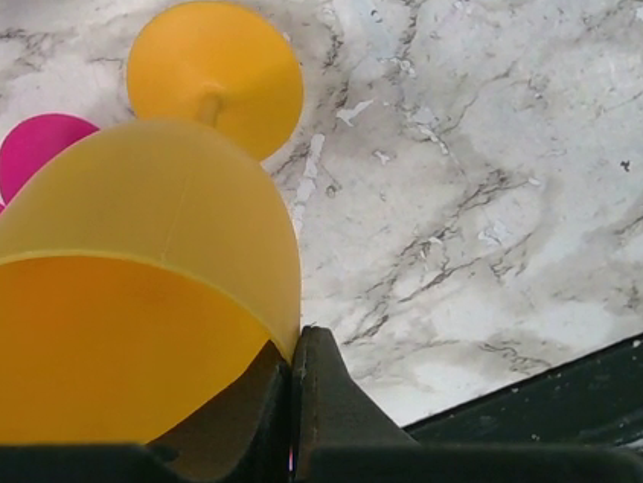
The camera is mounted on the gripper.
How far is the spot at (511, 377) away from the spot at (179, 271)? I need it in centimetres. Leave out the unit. 26.7
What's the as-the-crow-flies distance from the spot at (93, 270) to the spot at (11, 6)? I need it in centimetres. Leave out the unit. 18.3
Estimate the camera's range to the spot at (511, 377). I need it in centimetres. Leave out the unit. 32.8
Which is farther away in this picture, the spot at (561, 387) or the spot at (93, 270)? spot at (561, 387)
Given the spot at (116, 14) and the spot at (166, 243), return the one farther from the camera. spot at (116, 14)
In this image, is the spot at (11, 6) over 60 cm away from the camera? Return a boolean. false
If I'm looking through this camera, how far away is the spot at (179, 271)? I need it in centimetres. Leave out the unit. 10.6
